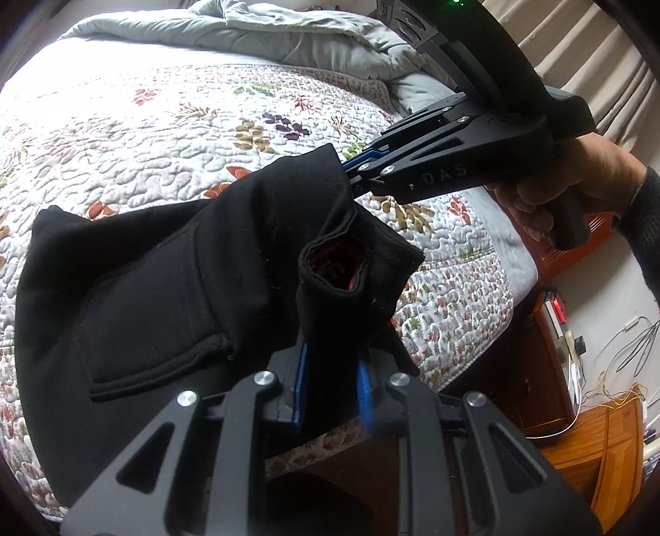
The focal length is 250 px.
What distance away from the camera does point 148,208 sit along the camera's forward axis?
0.147 meters

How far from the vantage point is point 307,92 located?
48.8cm

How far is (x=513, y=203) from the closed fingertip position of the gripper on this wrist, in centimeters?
14.9

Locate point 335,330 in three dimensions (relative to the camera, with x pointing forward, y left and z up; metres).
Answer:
(0.094, -0.001, -0.022)

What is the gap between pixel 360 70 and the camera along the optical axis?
0.576 metres

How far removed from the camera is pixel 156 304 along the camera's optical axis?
0.387 ft

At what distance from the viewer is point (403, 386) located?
75mm

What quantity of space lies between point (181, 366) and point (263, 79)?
60.1cm

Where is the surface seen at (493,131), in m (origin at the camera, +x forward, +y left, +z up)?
(0.076, -0.066, 0.057)

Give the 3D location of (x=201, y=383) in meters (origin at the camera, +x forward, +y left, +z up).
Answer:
(0.110, 0.067, -0.058)

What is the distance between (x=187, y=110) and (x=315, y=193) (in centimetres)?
33.8

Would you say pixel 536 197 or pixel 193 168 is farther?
pixel 193 168

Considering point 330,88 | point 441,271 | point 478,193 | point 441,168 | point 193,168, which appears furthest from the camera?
point 478,193

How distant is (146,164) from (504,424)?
0.339 metres

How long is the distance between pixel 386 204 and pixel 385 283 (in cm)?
26.3

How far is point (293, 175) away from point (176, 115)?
30.6 centimetres

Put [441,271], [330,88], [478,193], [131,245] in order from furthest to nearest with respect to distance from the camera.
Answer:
[478,193], [330,88], [441,271], [131,245]

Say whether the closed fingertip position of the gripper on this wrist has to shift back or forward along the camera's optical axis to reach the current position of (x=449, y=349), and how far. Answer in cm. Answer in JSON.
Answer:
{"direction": "forward", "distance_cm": 15.1}

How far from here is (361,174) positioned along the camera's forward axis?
13.3cm

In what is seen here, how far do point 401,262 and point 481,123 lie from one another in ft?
0.255

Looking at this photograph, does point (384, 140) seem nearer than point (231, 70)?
Yes

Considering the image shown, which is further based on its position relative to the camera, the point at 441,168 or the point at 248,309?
the point at 248,309

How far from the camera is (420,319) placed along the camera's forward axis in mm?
279

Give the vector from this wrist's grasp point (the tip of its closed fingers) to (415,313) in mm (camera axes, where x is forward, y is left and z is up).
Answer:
(150, -97, -14)

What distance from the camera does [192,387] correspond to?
108 millimetres

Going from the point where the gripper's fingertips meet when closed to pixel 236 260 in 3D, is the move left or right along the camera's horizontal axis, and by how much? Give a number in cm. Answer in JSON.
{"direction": "left", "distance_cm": 4.6}

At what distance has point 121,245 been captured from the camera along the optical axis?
5.20 inches
